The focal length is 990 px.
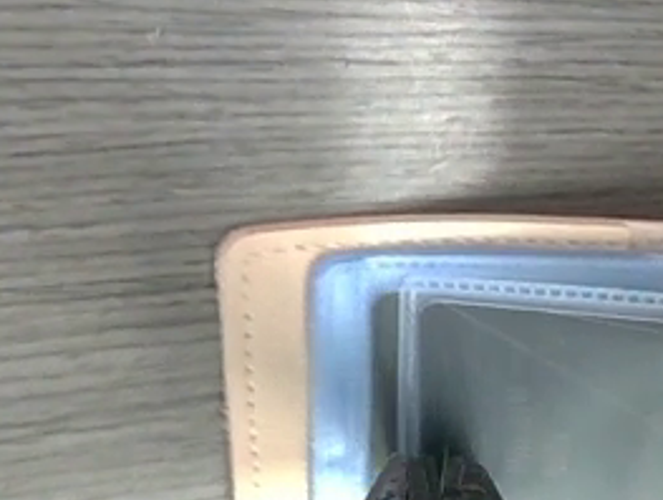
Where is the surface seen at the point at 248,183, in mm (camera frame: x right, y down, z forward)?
(-10, -8, 134)

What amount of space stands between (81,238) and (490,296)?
0.06 m

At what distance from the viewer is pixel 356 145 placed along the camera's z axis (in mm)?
136

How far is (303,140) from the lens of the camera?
0.13 metres

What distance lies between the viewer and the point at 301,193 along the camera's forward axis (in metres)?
0.14

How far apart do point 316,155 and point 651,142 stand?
0.172ft

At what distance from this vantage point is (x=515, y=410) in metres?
0.14

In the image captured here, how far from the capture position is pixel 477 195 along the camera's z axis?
0.14 m

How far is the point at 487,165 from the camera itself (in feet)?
0.47

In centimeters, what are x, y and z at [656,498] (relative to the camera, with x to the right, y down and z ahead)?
(4.9, 3.7, 14.1)

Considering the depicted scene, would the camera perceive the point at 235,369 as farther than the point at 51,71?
Yes

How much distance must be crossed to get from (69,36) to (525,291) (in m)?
0.07

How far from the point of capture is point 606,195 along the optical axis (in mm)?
151

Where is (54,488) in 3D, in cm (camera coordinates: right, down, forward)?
(-3.9, 3.4, 14.5)

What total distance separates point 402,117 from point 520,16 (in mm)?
21

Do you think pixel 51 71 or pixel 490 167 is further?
pixel 490 167

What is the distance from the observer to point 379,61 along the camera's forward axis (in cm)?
13.2

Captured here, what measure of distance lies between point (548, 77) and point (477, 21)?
14 mm

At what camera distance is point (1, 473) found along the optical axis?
14.2cm

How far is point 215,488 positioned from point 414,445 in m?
0.03
